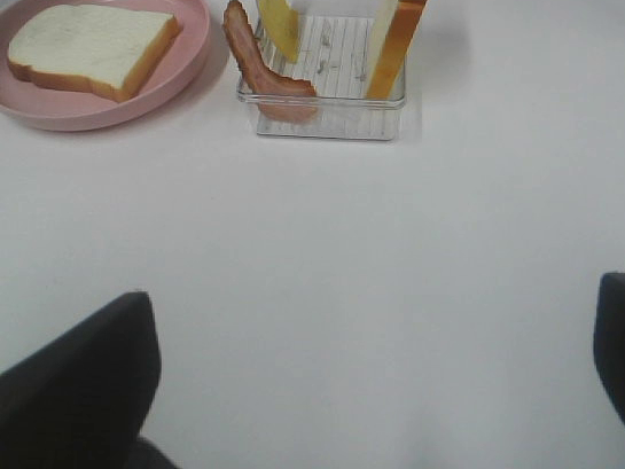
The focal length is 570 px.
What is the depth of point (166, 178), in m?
0.452
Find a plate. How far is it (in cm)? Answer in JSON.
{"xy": [44, 108], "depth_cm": 49.4}
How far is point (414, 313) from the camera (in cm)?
37.8
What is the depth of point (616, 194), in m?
0.444
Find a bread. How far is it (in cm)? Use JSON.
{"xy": [98, 49], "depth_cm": 51.3}
